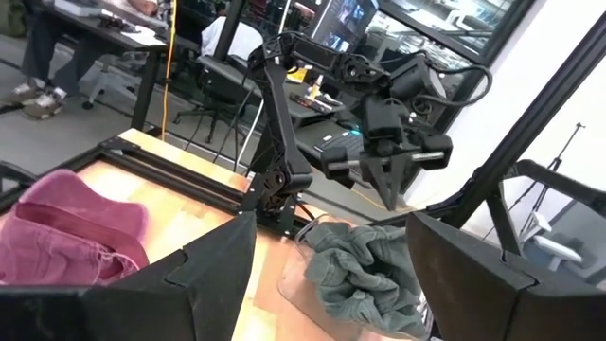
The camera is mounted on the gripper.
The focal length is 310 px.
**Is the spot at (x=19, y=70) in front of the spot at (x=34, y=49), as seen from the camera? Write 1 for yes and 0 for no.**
0

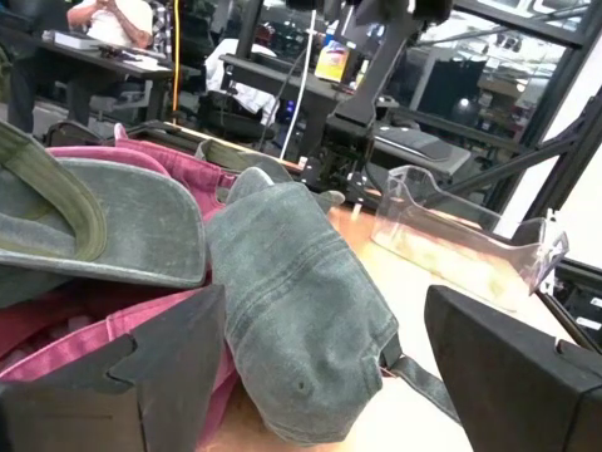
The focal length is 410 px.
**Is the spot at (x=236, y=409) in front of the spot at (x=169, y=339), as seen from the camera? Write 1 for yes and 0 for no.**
0

